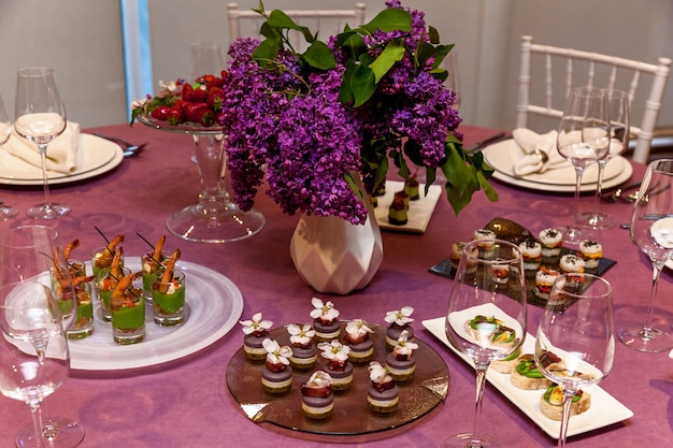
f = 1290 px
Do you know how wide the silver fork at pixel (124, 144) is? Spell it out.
three centimetres
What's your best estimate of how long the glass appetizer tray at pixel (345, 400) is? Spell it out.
twenty-five centimetres
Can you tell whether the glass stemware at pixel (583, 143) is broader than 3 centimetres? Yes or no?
yes
